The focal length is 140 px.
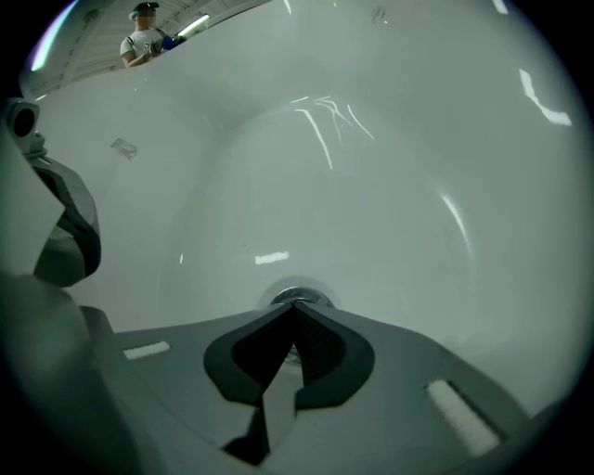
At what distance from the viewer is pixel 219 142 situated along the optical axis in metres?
0.422

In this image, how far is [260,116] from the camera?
0.464 meters
